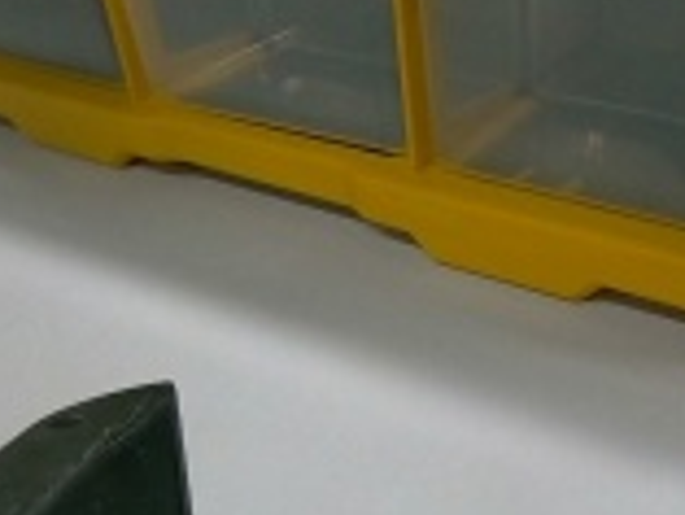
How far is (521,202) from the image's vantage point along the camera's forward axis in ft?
0.874

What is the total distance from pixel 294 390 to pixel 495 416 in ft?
0.173

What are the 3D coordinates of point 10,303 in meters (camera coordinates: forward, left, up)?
(0.304, 0.094, -0.015)

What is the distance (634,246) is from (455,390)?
0.198ft

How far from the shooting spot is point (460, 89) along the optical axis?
0.273 meters

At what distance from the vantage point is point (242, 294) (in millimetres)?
290

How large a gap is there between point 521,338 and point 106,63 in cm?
19.9

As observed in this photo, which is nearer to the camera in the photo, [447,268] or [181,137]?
[447,268]

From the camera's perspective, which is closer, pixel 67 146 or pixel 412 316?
pixel 412 316

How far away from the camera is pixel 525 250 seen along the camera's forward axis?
26.5 cm

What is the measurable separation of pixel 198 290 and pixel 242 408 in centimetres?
6.1

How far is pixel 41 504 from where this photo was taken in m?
0.073

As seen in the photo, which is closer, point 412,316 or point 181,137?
point 412,316

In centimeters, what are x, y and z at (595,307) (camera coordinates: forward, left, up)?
(25.9, -7.1, -1.4)

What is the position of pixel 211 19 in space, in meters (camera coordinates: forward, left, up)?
(0.329, 0.039, 0.075)

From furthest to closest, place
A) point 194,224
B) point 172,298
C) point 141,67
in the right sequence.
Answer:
point 141,67, point 194,224, point 172,298

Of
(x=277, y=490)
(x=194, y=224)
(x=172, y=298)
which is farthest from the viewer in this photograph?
(x=194, y=224)

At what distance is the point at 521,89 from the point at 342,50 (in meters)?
0.063

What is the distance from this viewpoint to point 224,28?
0.327 meters

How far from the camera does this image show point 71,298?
301 mm

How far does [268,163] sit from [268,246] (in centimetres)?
3.1

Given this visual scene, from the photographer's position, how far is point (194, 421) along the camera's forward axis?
0.243 metres

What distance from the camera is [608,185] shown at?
0.255 meters
